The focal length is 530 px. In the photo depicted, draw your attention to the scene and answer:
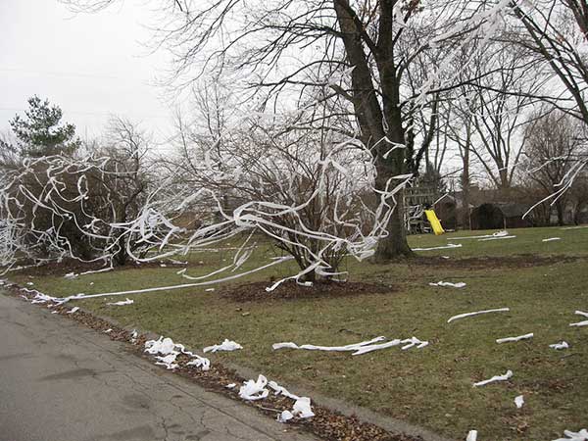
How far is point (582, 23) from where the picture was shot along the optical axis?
805 centimetres

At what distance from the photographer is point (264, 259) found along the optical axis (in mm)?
13680

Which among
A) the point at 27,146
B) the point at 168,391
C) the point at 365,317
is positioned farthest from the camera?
the point at 27,146

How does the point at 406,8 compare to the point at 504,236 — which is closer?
the point at 406,8

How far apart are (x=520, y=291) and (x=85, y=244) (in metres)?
14.9

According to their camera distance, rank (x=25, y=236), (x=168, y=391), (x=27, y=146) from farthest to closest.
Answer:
(x=27, y=146), (x=25, y=236), (x=168, y=391)

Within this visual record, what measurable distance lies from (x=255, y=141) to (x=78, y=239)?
11747 millimetres

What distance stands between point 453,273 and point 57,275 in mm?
11998

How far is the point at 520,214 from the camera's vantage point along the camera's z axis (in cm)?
3159

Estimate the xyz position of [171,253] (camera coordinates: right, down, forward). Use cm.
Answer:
(-184, 49, 788)

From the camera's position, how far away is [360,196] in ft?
32.3

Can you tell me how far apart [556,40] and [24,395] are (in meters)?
10.3

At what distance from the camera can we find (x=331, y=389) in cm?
468

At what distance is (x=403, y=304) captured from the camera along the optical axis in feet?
26.6

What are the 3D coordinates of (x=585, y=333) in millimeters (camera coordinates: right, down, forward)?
(3030, 1176, 5473)

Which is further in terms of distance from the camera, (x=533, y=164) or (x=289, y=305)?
(x=533, y=164)

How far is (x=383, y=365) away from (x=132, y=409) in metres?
2.38

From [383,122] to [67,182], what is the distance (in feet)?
33.8

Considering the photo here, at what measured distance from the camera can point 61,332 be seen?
8234mm

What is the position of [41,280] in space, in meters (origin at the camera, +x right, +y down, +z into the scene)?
(-7.41, 1.77, 15.46)

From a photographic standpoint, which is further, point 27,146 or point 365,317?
point 27,146

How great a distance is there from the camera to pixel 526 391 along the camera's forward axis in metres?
4.17

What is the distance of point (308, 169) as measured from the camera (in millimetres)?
8914
